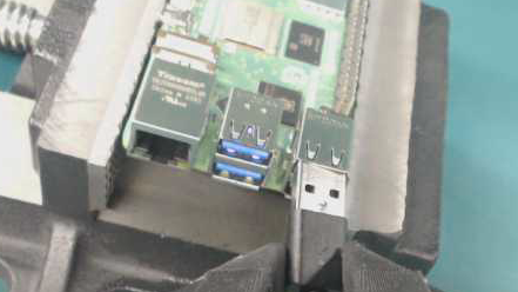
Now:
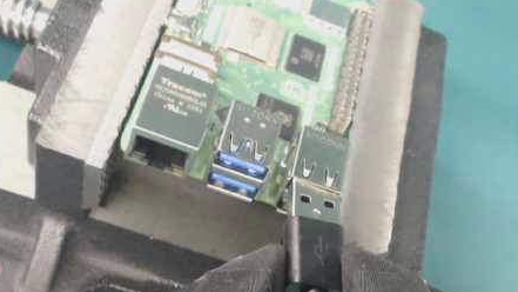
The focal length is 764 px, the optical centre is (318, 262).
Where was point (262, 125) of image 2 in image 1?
[263, 110]
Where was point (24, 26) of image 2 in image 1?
[20, 35]
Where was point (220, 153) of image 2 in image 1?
[222, 141]
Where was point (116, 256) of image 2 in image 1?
[129, 257]
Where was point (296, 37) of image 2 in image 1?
[294, 23]
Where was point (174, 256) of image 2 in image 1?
[186, 252]
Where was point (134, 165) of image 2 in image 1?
[137, 161]
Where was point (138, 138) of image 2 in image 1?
[138, 132]
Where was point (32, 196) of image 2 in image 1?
[39, 202]
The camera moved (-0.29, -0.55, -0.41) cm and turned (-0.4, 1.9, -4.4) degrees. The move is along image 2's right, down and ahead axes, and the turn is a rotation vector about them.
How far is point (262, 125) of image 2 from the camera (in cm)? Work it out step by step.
Same point in image 1: (263, 110)
Lens distortion: small
Corrected for the turn = (263, 110) rotated by (0.4, -1.9, 4.4) degrees = (249, 99)
Parallax in y = 99 - 125 = -26 px
Pixels from centre = 99 - 262 = -163 px
Depth = (focal length · move down - pixels from centre · move ahead) / parallax = (764 · (-0.55) - (-163) · (-0.41)) / (-26) = (-420.2 - 66.83) / (-26) = -487.03 / (-26) = 18.7 cm
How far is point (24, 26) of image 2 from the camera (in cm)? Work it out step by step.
Same point in image 1: (20, 35)
Lens distortion: small
Corrected for the turn = (20, 35) rotated by (0.4, -1.9, 4.4) degrees = (9, 3)
Parallax in y = 3 - 26 = -23 px
Pixels from centre = 3 - 262 = -259 px
Depth = (focal length · move down - pixels from centre · move ahead) / parallax = (764 · (-0.55) - (-259) · (-0.41)) / (-23) = (-420.2 - 106.19) / (-23) = -526.39 / (-23) = 22.9 cm
